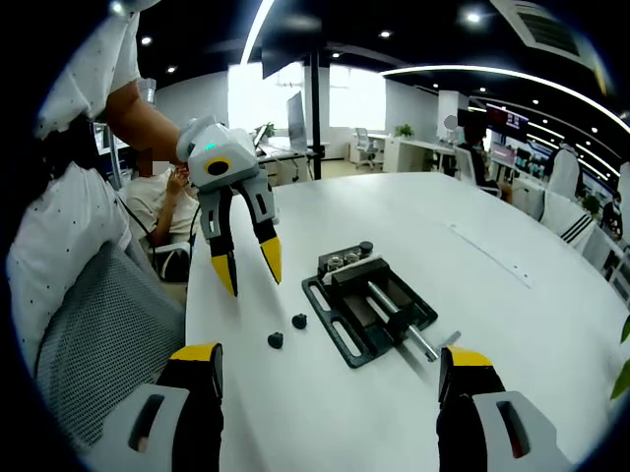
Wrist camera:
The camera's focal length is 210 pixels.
The scene depth at the spot at (x=224, y=99) is 301.7 cm.
The scene depth at the spot at (x=307, y=187) is 70.8 cm.
The scene depth at the spot at (x=273, y=150) is 80.8 cm.
The scene depth at the spot at (x=299, y=72) is 321.3 cm.
The scene depth at the spot at (x=417, y=361) is 20.1 cm.
The scene depth at the spot at (x=411, y=320) is 20.2 cm.
